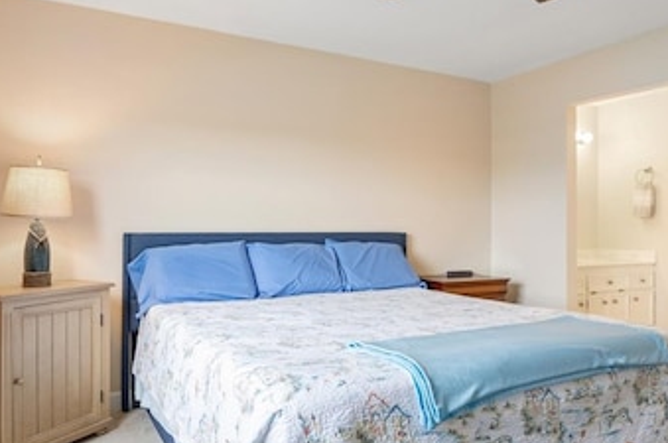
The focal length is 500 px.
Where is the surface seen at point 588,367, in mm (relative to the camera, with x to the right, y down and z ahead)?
(862, 494, 1783)

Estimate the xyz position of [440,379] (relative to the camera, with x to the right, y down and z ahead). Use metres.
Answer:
(0.30, 0.45, 1.48)

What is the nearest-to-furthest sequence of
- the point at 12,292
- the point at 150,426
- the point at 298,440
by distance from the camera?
1. the point at 298,440
2. the point at 12,292
3. the point at 150,426

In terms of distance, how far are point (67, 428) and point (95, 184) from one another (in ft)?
4.49

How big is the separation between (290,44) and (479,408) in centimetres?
290

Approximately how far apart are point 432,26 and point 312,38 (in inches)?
32.6

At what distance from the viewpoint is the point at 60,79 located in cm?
288

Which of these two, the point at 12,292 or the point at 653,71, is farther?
the point at 653,71

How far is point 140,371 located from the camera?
2581 millimetres

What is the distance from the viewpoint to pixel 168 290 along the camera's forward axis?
270 centimetres

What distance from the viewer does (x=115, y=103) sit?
3.04 metres

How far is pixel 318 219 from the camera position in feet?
12.4

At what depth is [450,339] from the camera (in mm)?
1799

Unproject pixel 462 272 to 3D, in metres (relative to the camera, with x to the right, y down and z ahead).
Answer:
(1.08, 0.43, 4.40)

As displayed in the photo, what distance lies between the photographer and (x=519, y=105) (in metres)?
4.46

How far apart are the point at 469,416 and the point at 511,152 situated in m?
3.42

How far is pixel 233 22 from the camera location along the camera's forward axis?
3.21 m

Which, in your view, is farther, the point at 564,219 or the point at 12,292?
the point at 564,219

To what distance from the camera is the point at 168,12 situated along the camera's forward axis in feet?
9.99

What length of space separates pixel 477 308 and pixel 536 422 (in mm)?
979

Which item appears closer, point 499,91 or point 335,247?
point 335,247

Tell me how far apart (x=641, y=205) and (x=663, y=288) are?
2.50 ft

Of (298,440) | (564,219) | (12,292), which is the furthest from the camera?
(564,219)
